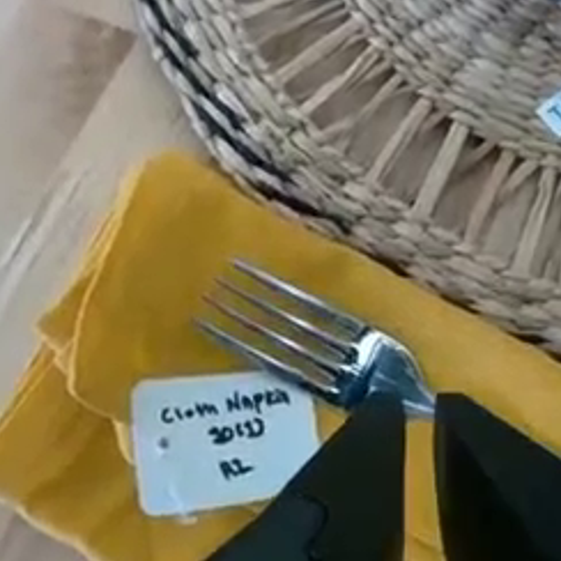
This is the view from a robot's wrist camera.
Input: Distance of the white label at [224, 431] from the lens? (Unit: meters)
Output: 0.196m
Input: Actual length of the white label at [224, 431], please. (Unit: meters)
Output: 0.047m
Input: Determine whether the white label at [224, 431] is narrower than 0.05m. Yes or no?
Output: yes
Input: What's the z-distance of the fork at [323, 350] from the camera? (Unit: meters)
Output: 0.204m
